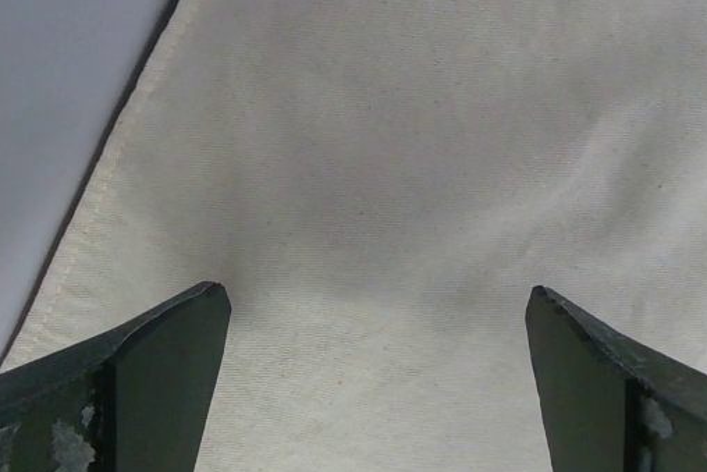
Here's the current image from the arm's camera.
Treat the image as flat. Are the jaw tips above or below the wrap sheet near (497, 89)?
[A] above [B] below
B
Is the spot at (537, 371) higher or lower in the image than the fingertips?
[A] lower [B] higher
A
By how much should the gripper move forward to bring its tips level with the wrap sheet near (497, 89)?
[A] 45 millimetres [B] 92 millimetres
A
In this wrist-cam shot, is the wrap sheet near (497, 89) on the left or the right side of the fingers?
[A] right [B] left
A
